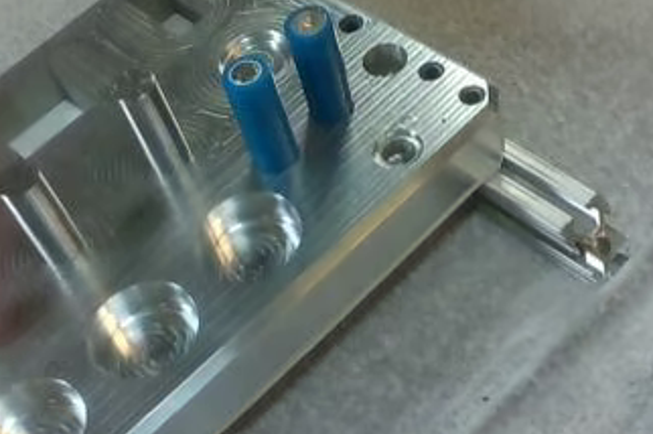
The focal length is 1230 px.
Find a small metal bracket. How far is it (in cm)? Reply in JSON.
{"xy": [540, 197], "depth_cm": 48.7}
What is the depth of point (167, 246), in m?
0.455
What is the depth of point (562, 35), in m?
0.560
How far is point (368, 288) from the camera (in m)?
0.471
